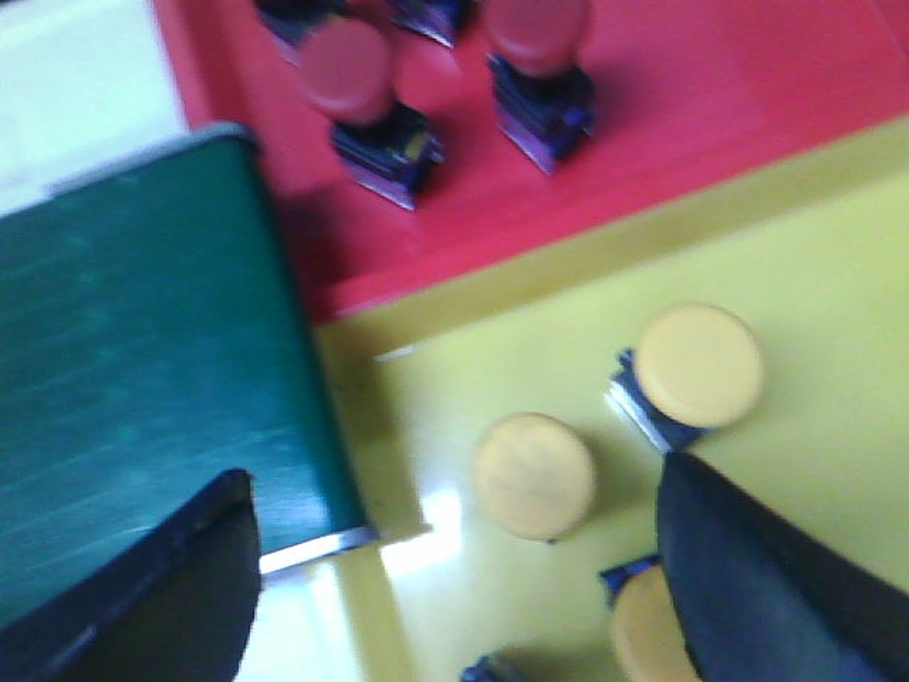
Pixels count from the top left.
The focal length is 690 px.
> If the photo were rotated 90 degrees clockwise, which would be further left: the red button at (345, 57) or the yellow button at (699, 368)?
the yellow button
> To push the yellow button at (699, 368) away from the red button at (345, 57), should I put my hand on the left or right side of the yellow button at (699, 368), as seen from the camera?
left
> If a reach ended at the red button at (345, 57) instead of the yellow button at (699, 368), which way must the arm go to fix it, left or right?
right
